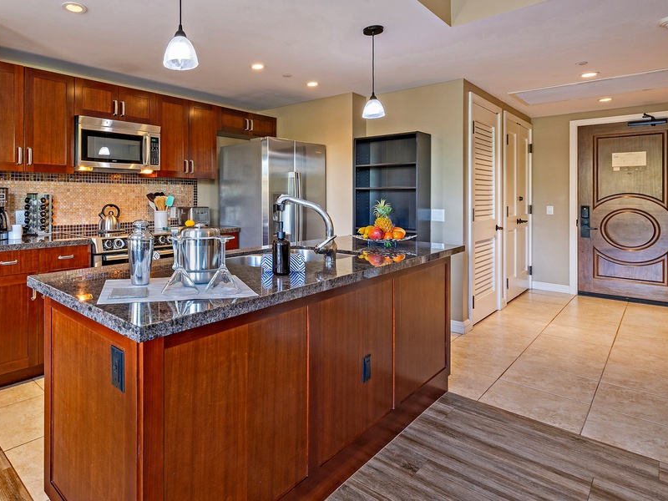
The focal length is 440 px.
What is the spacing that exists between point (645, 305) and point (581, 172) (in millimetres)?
1766

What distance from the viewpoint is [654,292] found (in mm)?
5225

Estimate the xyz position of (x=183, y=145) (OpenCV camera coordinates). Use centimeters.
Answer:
(-145, -101, 417)

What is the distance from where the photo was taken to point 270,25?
2.77 metres

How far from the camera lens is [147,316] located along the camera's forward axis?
1140mm

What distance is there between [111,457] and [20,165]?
2.72 m

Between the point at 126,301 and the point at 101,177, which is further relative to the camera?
the point at 101,177

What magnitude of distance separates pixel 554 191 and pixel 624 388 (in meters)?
3.46

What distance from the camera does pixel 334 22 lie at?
2727mm

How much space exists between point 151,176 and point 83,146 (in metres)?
0.73

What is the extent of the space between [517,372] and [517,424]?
2.64 ft

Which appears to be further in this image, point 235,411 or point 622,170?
point 622,170

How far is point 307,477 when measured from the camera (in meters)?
1.74

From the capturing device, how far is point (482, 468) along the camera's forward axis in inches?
80.2

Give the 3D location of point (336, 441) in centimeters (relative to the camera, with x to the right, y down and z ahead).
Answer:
(1, 83, 190)

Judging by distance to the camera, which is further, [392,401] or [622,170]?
[622,170]

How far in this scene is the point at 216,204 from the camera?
16.0ft

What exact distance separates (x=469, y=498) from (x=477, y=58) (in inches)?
120

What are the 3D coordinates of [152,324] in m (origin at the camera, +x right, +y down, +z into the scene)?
(-0.45, 0.18, 1.08)

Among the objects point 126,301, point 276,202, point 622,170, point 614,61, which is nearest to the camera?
point 126,301

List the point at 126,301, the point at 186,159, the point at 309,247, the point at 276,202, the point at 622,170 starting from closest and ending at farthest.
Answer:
the point at 126,301, the point at 276,202, the point at 309,247, the point at 186,159, the point at 622,170

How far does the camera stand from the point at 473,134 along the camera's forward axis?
4.15 metres

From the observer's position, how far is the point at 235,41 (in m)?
3.02
